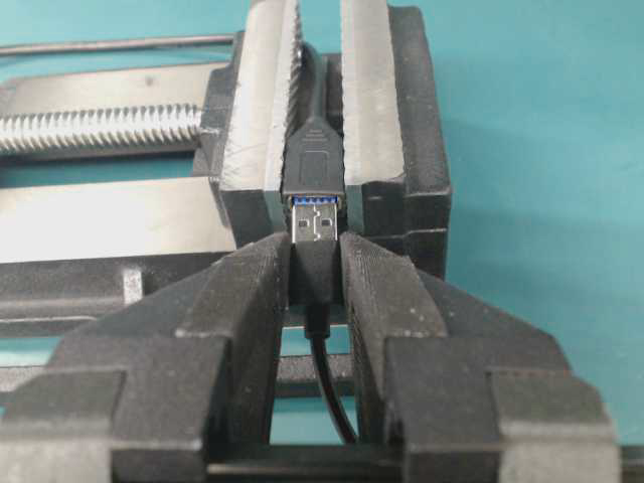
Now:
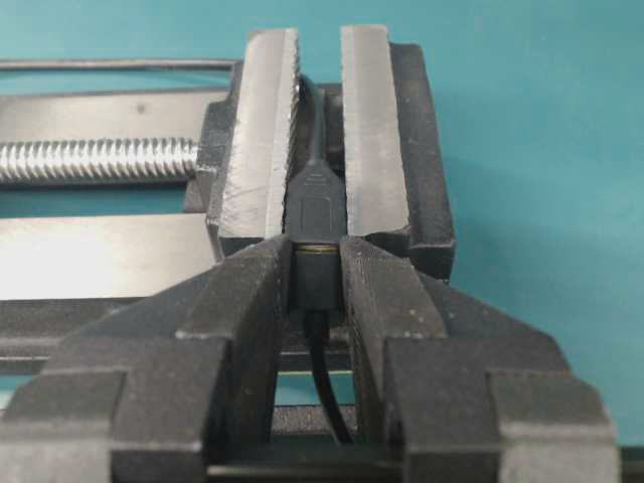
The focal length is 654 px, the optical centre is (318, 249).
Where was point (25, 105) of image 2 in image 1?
[38, 82]
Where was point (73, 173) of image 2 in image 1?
[84, 141]
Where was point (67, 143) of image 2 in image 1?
[77, 112]
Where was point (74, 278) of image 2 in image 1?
[87, 239]
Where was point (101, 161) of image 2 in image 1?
[109, 129]
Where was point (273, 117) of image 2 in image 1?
[273, 78]
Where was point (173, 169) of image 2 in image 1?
[179, 134]
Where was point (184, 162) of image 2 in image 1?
[189, 127]
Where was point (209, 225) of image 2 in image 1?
[212, 183]
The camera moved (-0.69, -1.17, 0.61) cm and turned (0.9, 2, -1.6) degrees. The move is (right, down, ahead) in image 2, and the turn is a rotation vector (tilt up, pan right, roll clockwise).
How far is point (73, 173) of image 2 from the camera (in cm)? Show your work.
Same point in image 1: (84, 141)
Lens distortion: small
Corrected for the turn = (84, 141) rotated by (-0.9, -2, 1.6) degrees = (62, 143)
Disparity in y = 143 - 173 = -30 px
Pixels from centre = 143 - 249 = -106 px
Depth = (focal length * move down - pixels from centre * move ahead) / disparity = (654 * (-1.17) - (-106) * 0.61) / (-30) = (-765.18 - (-64.66)) / (-30) = -700.52 / (-30) = 23.4 cm
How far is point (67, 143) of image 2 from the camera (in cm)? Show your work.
Same point in image 1: (77, 112)
Lens distortion: small
Corrected for the turn = (77, 112) rotated by (-0.9, -2, 1.6) degrees = (55, 114)
Disparity in y = 114 - 143 = -29 px
Pixels from centre = 114 - 249 = -135 px
Depth = (focal length * move down - pixels from centre * move ahead) / disparity = (654 * (-1.17) - (-135) * 0.61) / (-29) = (-765.18 - (-82.35)) / (-29) = -682.83 / (-29) = 23.5 cm
